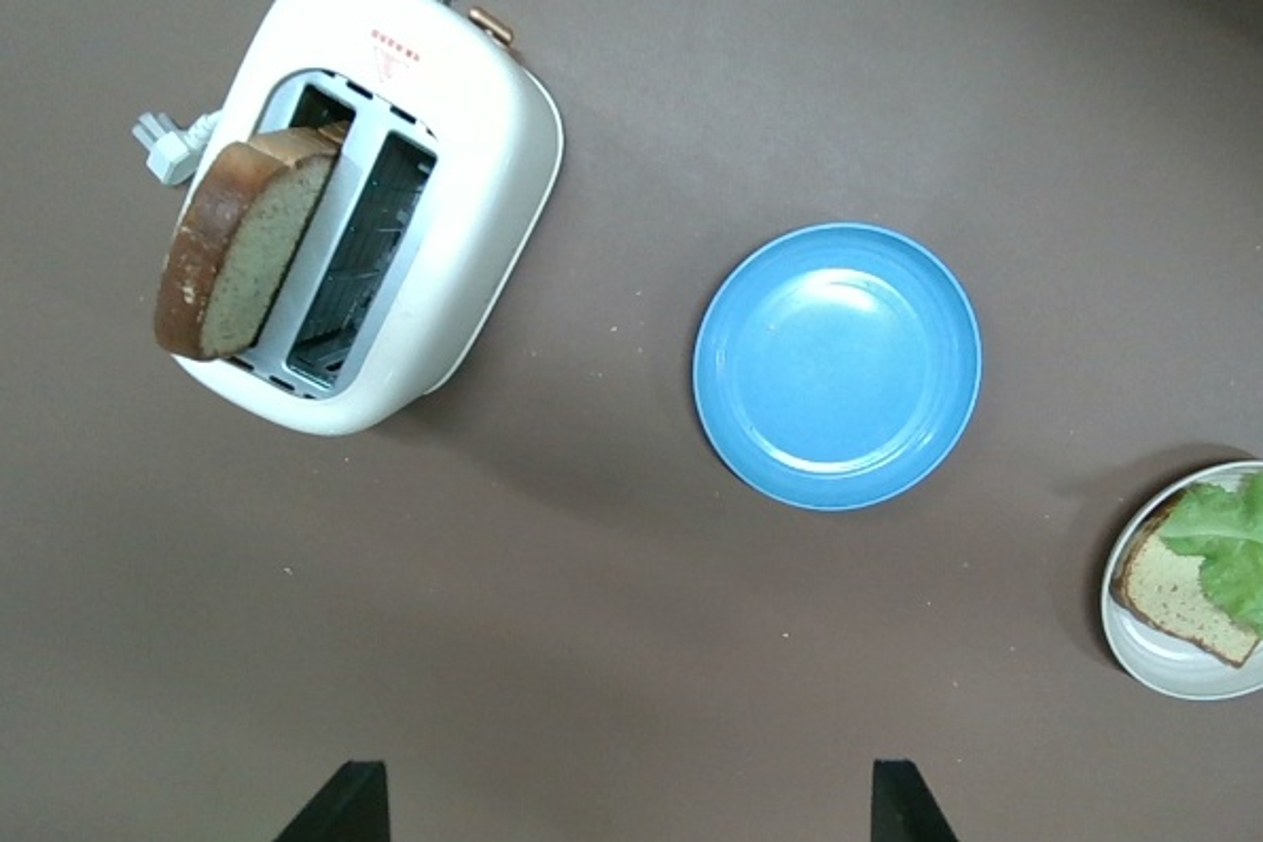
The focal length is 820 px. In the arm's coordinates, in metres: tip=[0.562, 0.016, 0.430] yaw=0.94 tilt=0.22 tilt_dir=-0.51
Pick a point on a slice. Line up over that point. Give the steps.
Slice: pixel (242, 225)
Going straight down, the gripper lands at: (652, 366)
Offset right in the image ≈ -0.160 m
Offset up in the image ≈ 0.105 m
Image right, in the arm's axes = (cos(yaw), sin(yaw)) = (cos(0.94), sin(0.94)) = (0.590, 0.808)
Image up, in the arm's axes = (-sin(yaw), cos(yaw)) = (-0.808, 0.590)
Move = offset right × image right + offset up × image up = -0.160 × (0.590, 0.808) + 0.105 × (-0.808, 0.590) = (-0.179, -0.067) m
Goal = tip + move = (0.562, 0.016) + (-0.179, -0.067) = (0.383, -0.051) m
Distance to move = √((-0.179)² + (-0.067)²) = 0.191 m
Lined up before the move (within 0.02 m)? 0.191 ≥ 0.02, so no
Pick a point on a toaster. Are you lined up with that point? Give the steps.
Toaster: pixel (427, 215)
Going straight down, the gripper lands at: (652, 366)
Offset right in the image ≈ -0.103 m
Offset up in the image ≈ 0.107 m
Image right, in the arm's axes = (cos(yaw), sin(yaw)) = (cos(0.94), sin(0.94)) = (0.590, 0.808)
Image up, in the arm's axes = (-sin(yaw), cos(yaw)) = (-0.808, 0.590)
Move = offset right × image right + offset up × image up = -0.103 × (0.590, 0.808) + 0.107 × (-0.808, 0.590) = (-0.147, -0.020) m
Goal = tip + move = (0.562, 0.016) + (-0.147, -0.020) = (0.415, -0.004) m
Distance to move = √((-0.147)² + (-0.020)²) = 0.148 m
Lined up (within 0.02 m)? 0.148 ≥ 0.02, so no
